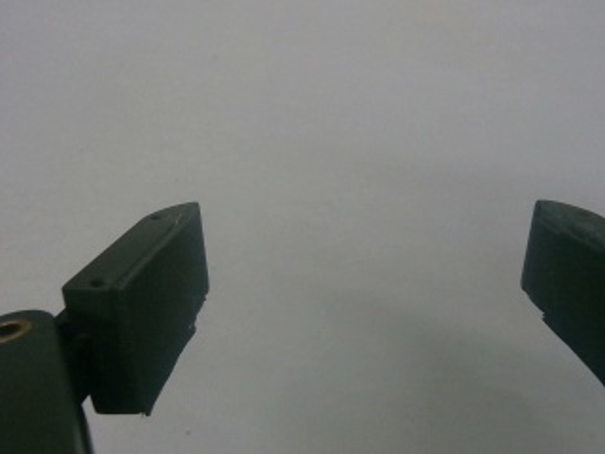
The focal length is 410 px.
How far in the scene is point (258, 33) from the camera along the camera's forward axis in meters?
0.23

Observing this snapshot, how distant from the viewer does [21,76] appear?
23.8 centimetres

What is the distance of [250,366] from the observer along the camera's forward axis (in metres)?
0.14

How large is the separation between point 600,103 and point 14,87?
29.8 cm

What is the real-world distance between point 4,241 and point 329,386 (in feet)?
0.49

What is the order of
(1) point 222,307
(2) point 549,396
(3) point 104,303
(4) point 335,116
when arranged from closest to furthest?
(3) point 104,303 → (2) point 549,396 → (1) point 222,307 → (4) point 335,116

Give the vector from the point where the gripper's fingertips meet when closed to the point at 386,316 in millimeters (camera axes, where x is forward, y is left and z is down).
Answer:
(31, -12, 25)

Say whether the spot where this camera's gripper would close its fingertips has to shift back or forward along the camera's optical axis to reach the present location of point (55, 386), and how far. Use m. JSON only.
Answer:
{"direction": "back", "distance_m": 0.054}

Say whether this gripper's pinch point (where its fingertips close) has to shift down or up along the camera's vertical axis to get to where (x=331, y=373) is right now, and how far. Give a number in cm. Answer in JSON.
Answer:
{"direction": "down", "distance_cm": 4.2}

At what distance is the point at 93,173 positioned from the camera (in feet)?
0.64

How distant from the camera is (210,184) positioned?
18.2 cm

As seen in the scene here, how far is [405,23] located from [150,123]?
144mm

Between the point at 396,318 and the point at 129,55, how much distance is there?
20.4 cm

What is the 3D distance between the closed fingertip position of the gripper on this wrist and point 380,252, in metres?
0.04

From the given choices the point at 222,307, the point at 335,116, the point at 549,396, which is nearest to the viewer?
the point at 549,396

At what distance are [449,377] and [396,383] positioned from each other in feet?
0.06

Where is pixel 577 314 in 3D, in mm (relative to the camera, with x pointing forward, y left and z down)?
(77, -55, 17)

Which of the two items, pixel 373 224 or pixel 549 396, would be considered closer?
pixel 549 396

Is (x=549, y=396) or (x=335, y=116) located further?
(x=335, y=116)

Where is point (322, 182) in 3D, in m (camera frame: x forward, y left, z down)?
(0.175, -0.009, -0.019)

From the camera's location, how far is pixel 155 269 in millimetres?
81

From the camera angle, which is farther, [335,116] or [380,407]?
[335,116]

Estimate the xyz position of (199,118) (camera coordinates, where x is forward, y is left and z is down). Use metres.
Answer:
(0.204, 0.049, -0.053)

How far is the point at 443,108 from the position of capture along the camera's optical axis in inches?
7.36

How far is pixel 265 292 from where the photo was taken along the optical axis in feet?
0.50

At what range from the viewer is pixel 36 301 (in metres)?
0.16

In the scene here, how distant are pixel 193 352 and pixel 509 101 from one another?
173 millimetres
